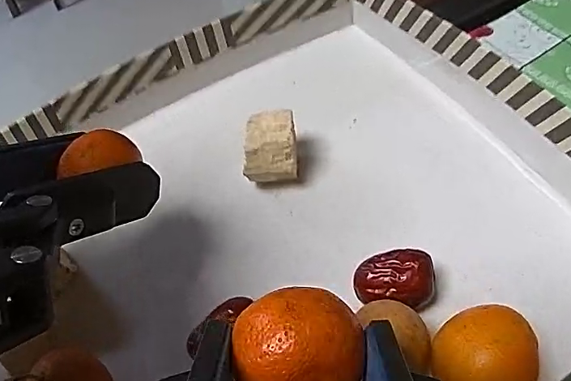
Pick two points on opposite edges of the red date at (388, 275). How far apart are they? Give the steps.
Real size: about 2.8 cm
Opposite edges: (354, 271), (436, 282)
Size in the image = sqrt((436 - 354)^2 + (282 - 271)^2) = 83 px
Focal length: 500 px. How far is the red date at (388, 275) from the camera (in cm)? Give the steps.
Depth = focal length * real size / size in the image = 500 * 2.8 / 83 = 16.9 cm
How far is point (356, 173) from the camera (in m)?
0.214
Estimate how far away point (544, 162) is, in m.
0.190
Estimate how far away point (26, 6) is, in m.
3.011
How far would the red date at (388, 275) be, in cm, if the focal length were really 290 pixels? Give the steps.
Depth = focal length * real size / size in the image = 290 * 2.8 / 83 = 9.8 cm
